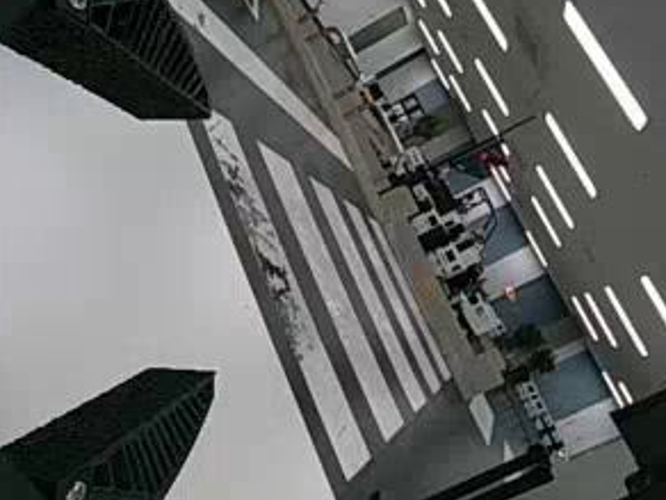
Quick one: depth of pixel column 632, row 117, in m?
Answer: Around 3.782 m.
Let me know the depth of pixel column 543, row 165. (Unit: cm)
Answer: Its depth is about 799.8 cm.
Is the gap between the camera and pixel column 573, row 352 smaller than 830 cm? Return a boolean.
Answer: False
